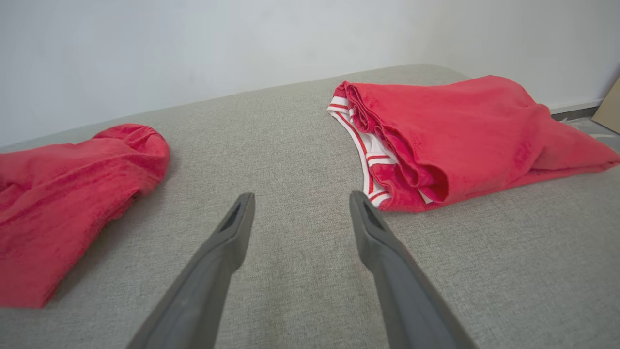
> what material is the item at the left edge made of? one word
Fabric
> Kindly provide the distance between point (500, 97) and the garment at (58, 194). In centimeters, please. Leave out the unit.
35.7
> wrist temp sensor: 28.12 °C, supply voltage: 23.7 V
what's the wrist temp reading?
The wrist temperature reads 28.12 °C.
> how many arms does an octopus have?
An octopus has eight arms.
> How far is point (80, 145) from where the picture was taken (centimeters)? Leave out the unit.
19.1
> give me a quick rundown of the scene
Two red pieces of fabric lie on a grey textured surface, one at the left and one folded over at the upper right with some white striped material showing. Two dark gripper fingers reach in from the bottom, with nothing held between them. A pale wall runs along the back.
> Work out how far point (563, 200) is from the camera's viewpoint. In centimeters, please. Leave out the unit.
17.5
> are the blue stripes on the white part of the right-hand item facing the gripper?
The stripes on that white part are red, not blue.
